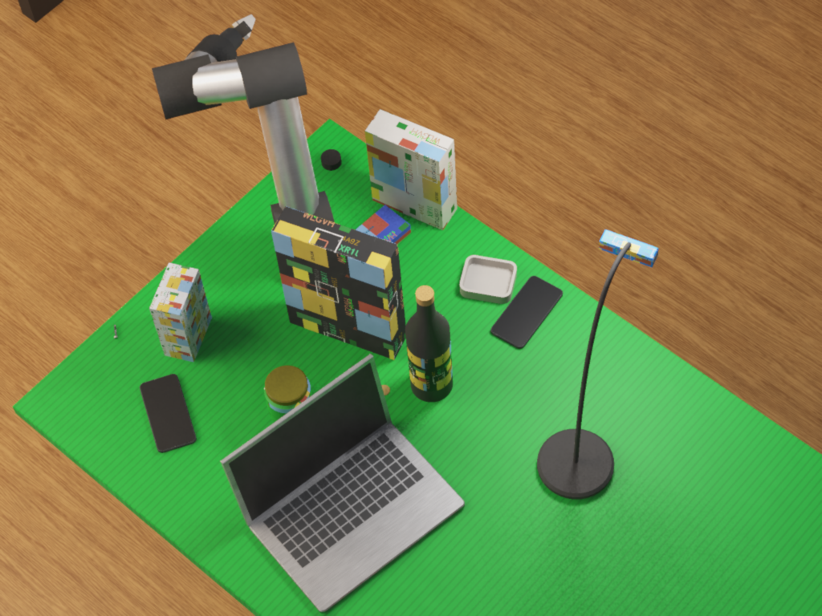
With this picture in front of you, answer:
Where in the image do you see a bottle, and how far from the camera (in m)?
(429,350), 3.032 m

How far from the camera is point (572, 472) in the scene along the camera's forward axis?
10.105 ft

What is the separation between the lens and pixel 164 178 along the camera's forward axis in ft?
14.779

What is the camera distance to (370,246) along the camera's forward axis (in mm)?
3008

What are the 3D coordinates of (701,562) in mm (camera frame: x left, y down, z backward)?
(-483, 425, -3000)

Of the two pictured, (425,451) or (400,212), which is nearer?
(425,451)

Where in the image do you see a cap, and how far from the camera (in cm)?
[331, 160], 345.8 cm

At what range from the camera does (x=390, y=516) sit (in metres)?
3.059

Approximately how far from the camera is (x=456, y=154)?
177.17 inches

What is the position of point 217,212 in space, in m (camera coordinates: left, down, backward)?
(0.478, -0.237, -4.442)

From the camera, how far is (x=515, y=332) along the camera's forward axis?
324.4cm

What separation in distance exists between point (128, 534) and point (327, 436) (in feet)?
3.570

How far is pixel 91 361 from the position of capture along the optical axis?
3.265 m

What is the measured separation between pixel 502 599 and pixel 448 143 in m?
0.815

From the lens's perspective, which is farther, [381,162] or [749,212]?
[749,212]

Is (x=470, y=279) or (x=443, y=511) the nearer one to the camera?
(x=443, y=511)

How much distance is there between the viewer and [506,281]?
331.0cm

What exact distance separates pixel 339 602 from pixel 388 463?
0.265m

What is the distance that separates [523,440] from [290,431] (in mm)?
425
